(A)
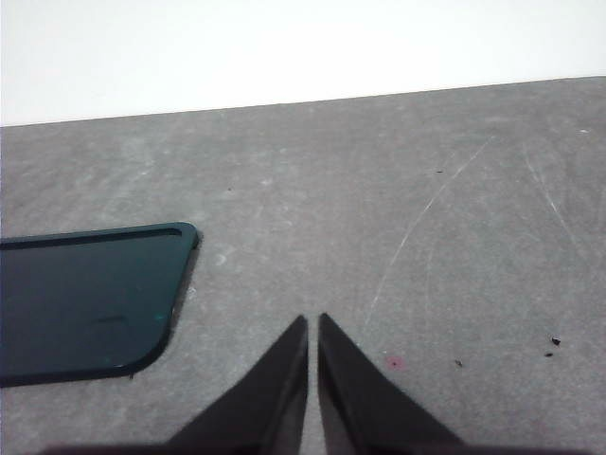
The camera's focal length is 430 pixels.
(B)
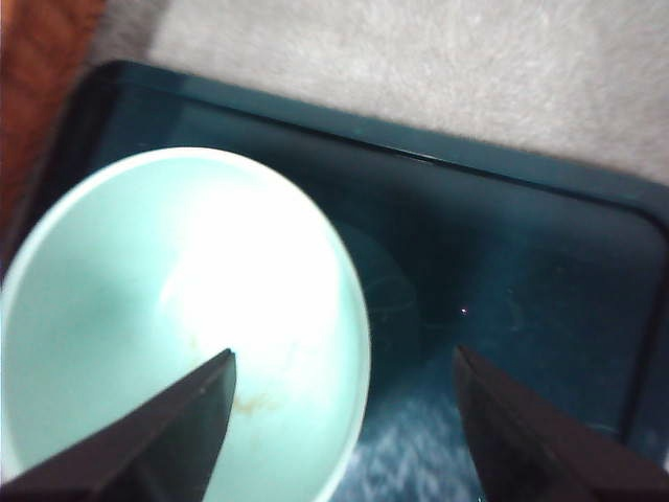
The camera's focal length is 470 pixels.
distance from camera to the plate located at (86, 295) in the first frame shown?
323 mm
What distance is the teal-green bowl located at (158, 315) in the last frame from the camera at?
188 mm
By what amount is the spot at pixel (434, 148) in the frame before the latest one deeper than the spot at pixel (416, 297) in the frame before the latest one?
210 mm
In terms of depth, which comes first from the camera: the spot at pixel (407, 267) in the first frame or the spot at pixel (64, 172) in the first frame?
the spot at pixel (407, 267) in the first frame
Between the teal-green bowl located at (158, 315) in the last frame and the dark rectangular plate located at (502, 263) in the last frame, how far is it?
134 mm
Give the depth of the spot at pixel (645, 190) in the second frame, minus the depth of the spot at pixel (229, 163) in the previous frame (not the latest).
-357 mm
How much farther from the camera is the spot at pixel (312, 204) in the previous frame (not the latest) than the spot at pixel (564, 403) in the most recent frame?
261 mm
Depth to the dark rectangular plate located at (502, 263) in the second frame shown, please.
170 mm
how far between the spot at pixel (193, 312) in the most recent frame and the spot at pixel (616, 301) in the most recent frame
155 mm
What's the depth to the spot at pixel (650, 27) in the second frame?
171 mm
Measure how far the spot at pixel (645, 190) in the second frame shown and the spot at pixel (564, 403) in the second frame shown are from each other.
76 mm
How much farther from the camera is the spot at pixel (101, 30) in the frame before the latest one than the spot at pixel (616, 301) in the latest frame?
463 mm
